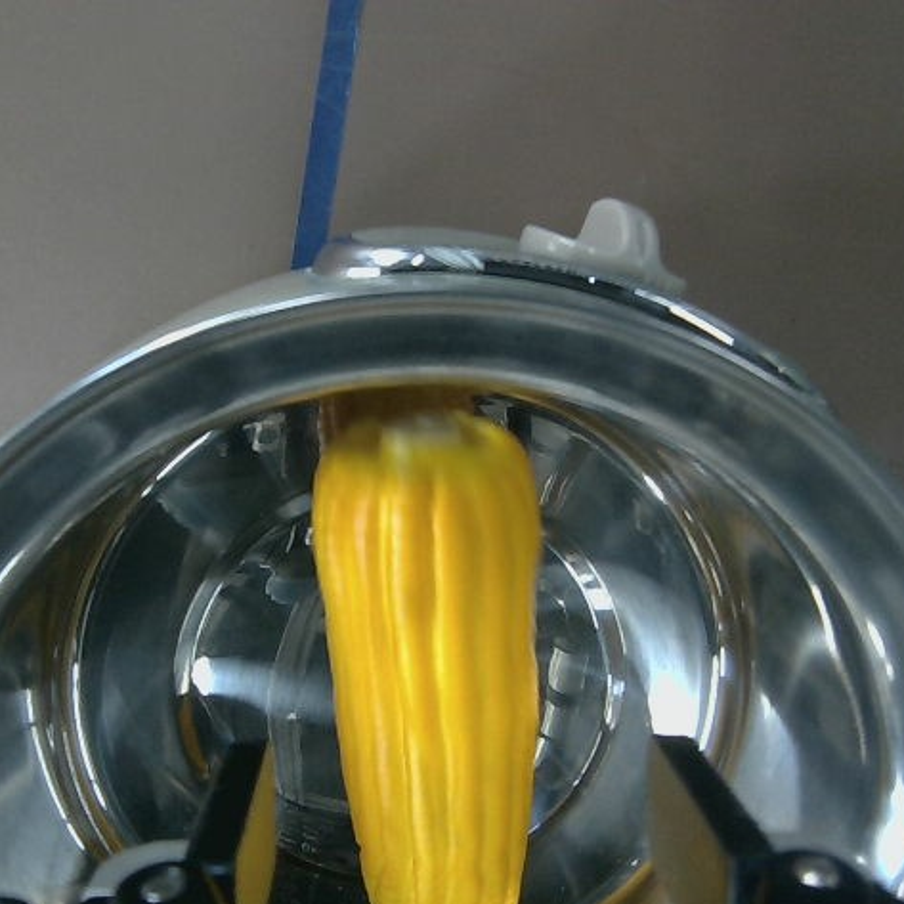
<question>For a straight-on approach to the corn at (427,507), what lateral and vertical repositioning does the gripper need first?</question>
<answer>0.4 cm to the left; 4.5 cm up.</answer>
<question>How far to go forward till I'm level with the corn at (427,507)?</question>
<answer>3.0 cm.</answer>
